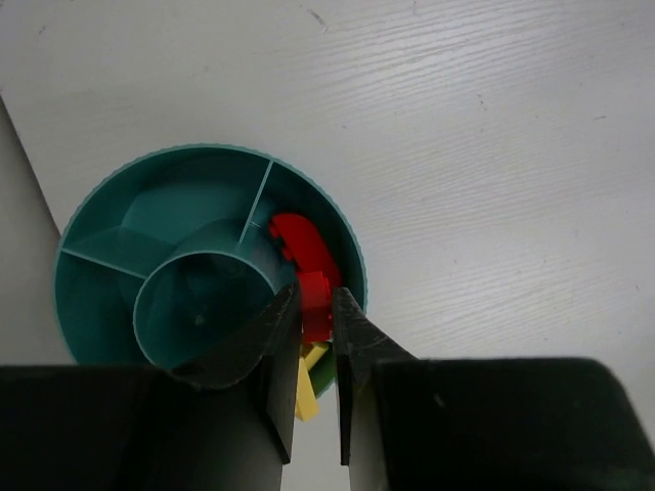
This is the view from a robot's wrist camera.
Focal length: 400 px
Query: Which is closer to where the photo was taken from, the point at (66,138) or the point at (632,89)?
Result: the point at (66,138)
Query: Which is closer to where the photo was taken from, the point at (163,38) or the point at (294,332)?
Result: the point at (294,332)
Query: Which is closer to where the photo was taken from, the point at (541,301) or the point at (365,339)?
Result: the point at (365,339)
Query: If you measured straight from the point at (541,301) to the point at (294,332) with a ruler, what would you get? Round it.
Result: 11 in
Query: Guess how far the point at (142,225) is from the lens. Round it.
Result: 10 in
